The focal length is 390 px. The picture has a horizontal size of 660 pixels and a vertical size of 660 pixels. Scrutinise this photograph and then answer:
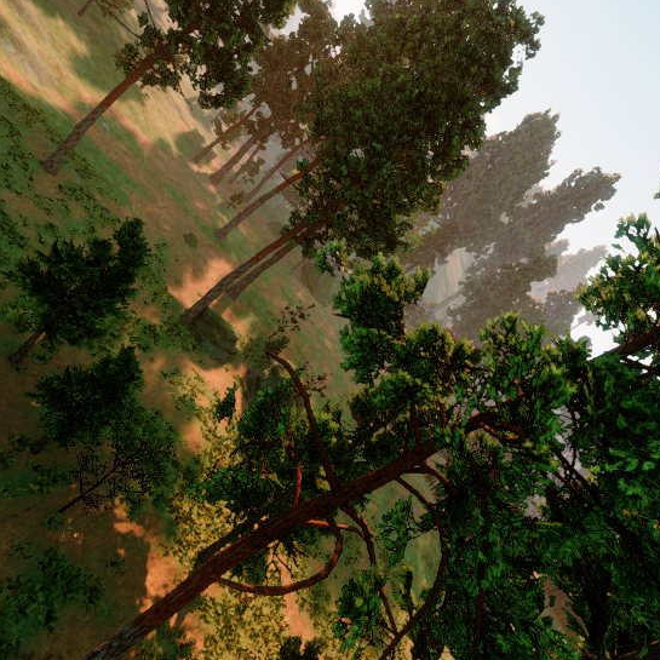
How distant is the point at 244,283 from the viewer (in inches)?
1619

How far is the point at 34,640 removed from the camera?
488 inches

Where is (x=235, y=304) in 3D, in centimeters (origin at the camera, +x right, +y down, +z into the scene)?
(-993, -274, 4154)

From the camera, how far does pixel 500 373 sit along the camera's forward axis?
465cm

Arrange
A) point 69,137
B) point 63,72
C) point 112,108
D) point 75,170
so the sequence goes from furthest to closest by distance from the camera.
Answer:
1. point 112,108
2. point 63,72
3. point 75,170
4. point 69,137

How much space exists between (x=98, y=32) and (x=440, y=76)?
134 ft

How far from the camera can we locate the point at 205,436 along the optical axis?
2538 centimetres

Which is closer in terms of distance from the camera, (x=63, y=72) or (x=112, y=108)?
(x=63, y=72)

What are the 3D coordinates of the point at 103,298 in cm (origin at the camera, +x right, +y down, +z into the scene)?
(-949, -135, 1674)

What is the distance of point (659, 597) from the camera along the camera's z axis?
5067 mm

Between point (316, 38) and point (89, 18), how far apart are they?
26163mm

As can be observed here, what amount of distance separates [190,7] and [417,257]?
190ft

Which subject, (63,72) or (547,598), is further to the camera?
(547,598)

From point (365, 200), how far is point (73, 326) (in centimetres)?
1938

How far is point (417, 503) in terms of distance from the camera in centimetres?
4363

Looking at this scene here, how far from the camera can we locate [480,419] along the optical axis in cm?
749

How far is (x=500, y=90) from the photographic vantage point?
75.9 feet

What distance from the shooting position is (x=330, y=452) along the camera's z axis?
1641 centimetres

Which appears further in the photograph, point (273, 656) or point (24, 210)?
point (24, 210)

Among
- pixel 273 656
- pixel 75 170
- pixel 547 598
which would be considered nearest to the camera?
pixel 273 656

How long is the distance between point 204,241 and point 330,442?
3833 centimetres

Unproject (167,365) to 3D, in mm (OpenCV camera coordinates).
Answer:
(-11215, 2405, 27518)

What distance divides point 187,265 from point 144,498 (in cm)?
2425
